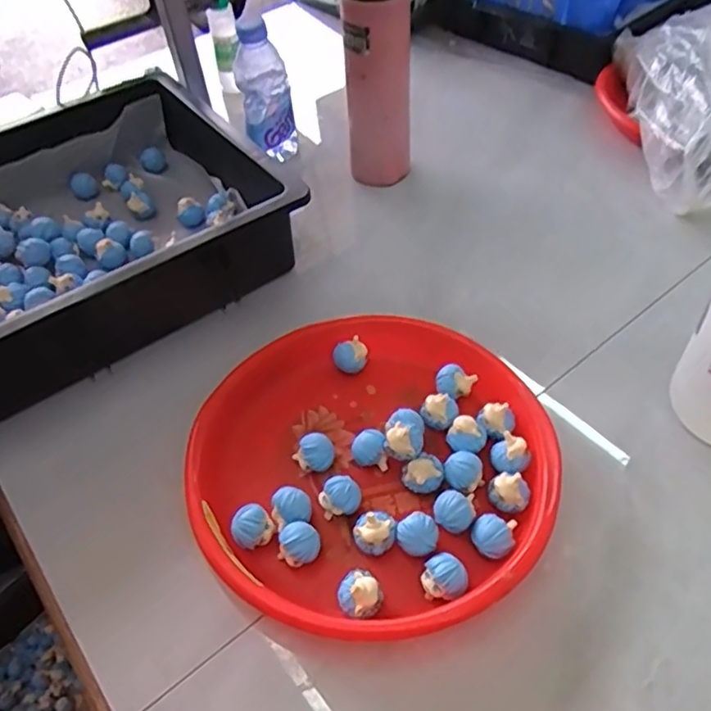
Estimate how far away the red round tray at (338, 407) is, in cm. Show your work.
Edge pixels: (183, 479), (560, 479)
Actual span ≈ 27.7 cm
Span in pixels = 560 − 183 = 377 px
Focal length ≈ 630 px
Distance = focal length × actual span ÷ span in pixels = 630 × 27.7 ÷ 377 = 46.3 cm
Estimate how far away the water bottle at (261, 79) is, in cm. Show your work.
Edge pixels: (251, 19), (282, 162)
Actual span ≈ 16.2 cm
Span in pixels = √((282 − 251)² + (162 − 19)²) = 146 px
Distance = focal length × actual span ÷ span in pixels = 630 × 16.2 ÷ 146 = 69.9 cm
